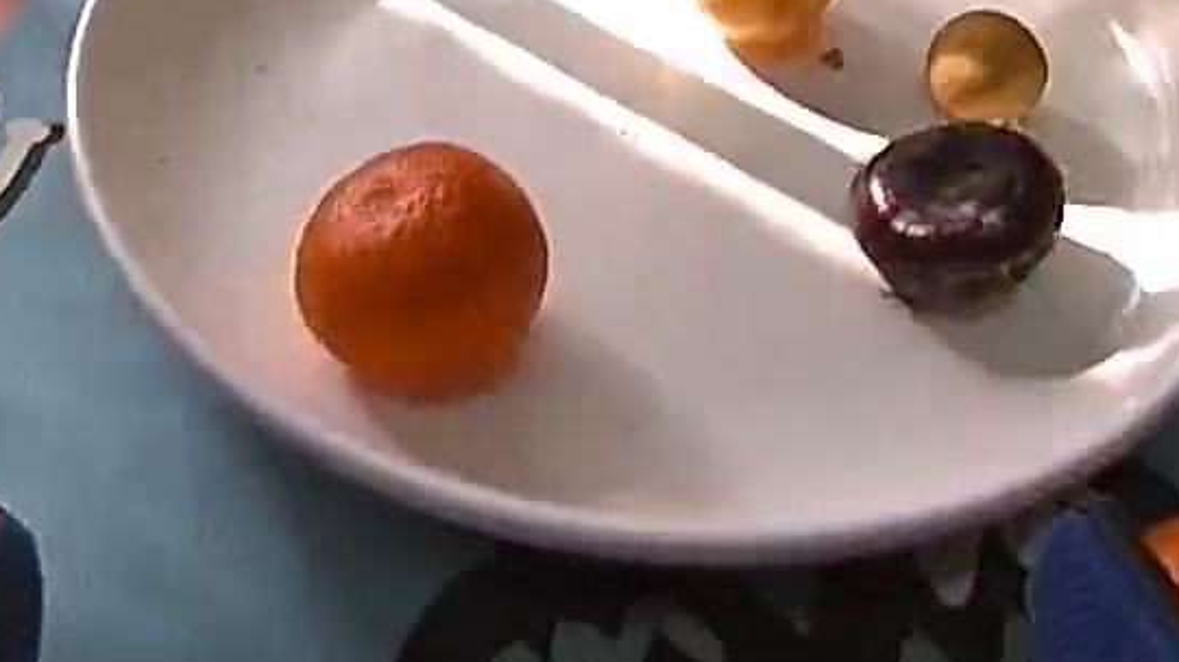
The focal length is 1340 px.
Q: Is the smaller yellow fruit at pixel (x=986, y=66)'s pixel x-coordinate less than half the image width?
A: no
Q: Would denying that the smaller yellow fruit at pixel (x=986, y=66) is to the right of the mandarin at pixel (x=421, y=266) be a mistake?
A: yes
